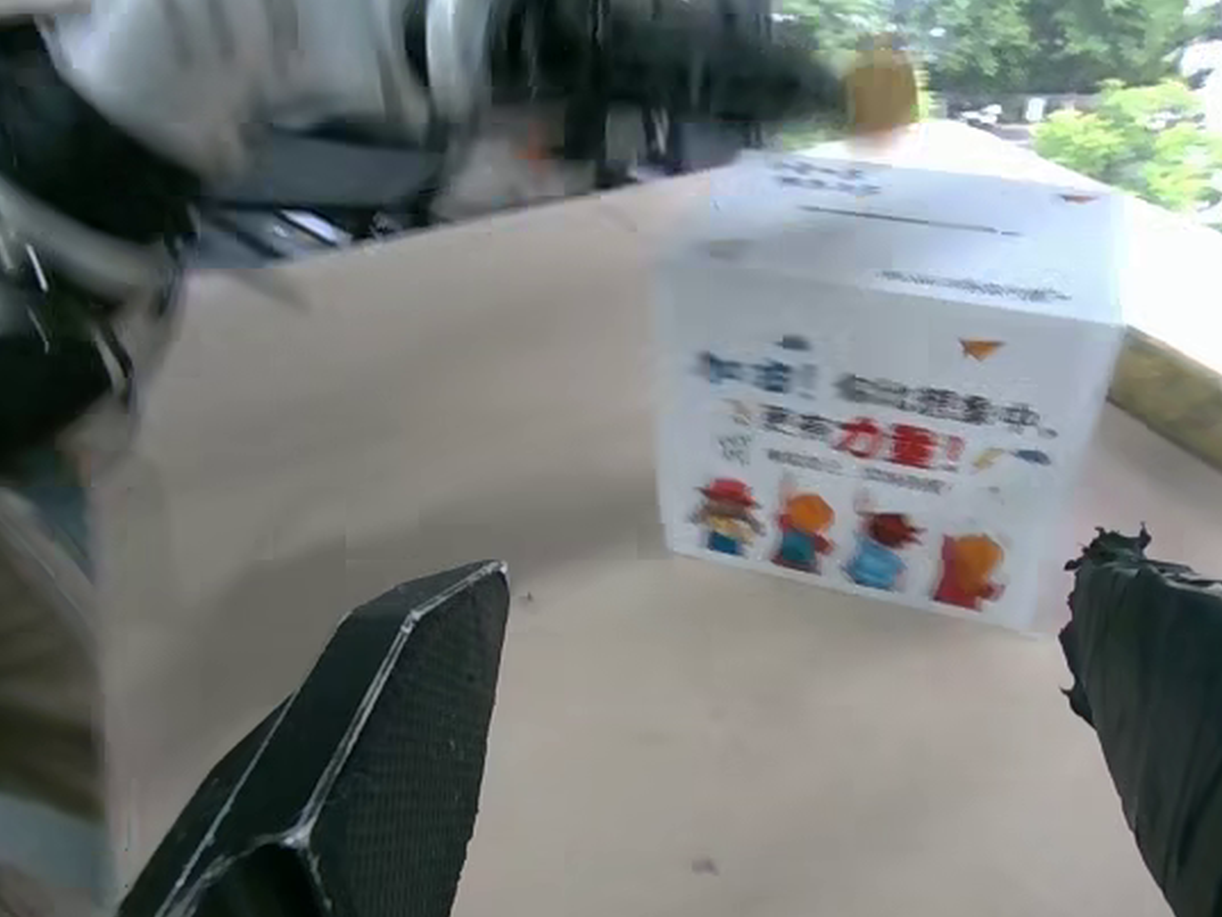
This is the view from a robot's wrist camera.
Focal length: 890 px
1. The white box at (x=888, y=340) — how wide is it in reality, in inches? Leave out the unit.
6.3
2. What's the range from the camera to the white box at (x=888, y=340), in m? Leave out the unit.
0.308
